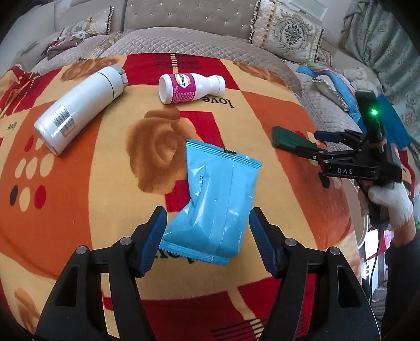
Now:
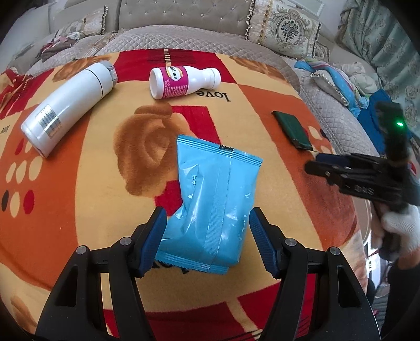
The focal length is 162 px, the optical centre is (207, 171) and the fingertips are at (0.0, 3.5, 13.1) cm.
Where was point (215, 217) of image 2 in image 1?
[219, 212]
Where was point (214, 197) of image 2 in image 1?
[218, 195]
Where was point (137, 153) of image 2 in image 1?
[148, 154]
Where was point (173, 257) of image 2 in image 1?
[180, 248]
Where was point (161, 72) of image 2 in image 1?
[171, 79]
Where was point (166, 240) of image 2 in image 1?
[175, 232]
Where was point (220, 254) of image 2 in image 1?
[222, 246]
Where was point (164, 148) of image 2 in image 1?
[173, 150]
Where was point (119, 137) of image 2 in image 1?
[131, 138]
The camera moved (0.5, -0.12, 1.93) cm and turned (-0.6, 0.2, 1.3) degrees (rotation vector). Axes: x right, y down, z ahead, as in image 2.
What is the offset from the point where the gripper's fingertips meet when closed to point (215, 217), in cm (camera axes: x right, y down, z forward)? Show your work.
In image 1: (219, 212)
Lens distortion: small
With the camera's turn undone = (219, 212) rotated by (0.6, -0.2, -1.3) degrees = (219, 210)
Parallax in y = 210 − 217 = -7 px, too small to triangulate
Estimated depth ≈ 13.1 cm
Right of the camera = (x − centre x) × depth / focal length = (215 − 207) × 13.1 / 162 = 0.6 cm
Down from the camera = (y − centre y) × depth / focal length = (217 − 171) × 13.1 / 162 = 3.7 cm
From the fingertips = (right, down, depth) − fingertips = (0.6, 3.7, 13.1) − (0.0, 3.5, 13.1) = (0.6, 0.2, 0.0) cm
Between the fingers? yes
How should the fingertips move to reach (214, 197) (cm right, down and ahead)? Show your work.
In image 1: (218, 195)
Lens distortion: small
With the camera's turn undone = (218, 195) rotated by (0.6, -0.2, -1.3) degrees = (218, 193)
Parallax in x = 218 − 214 = 4 px, too small to triangulate
Estimated depth ≈ 13.8 cm
Right of the camera = (x − centre x) × depth / focal length = (214 − 207) × 13.8 / 162 = 0.6 cm
Down from the camera = (y − centre y) × depth / focal length = (197 − 171) × 13.8 / 162 = 2.2 cm
From the fingertips = (right, down, depth) − fingertips = (0.6, 2.2, 13.8) − (0.0, 3.5, 13.1) = (0.6, -1.3, 0.7) cm
Between the fingers? maybe
